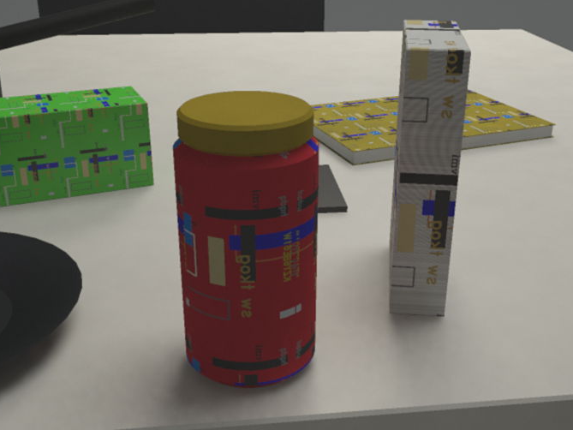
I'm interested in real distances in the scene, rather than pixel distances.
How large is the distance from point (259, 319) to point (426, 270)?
0.424 feet

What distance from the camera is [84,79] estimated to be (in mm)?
1053

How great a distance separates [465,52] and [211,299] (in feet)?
0.63

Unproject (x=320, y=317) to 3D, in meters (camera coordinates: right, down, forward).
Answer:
(0.022, 0.065, 0.471)

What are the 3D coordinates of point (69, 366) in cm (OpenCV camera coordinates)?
(-12.3, 8.6, 42.4)

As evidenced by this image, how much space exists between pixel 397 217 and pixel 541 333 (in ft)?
0.38

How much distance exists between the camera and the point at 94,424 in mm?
378

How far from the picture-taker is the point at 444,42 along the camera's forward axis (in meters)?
0.42

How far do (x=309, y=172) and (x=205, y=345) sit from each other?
0.11 metres

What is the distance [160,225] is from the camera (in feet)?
1.97

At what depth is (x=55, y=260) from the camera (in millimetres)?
505

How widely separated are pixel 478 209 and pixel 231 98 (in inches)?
12.37

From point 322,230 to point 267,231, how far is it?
232 millimetres

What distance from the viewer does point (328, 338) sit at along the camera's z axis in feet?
1.47

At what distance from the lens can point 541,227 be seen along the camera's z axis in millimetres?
597

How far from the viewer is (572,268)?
53.2 cm

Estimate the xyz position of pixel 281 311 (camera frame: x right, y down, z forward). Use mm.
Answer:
(-3, 50, 384)

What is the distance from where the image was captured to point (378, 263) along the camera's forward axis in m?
0.54
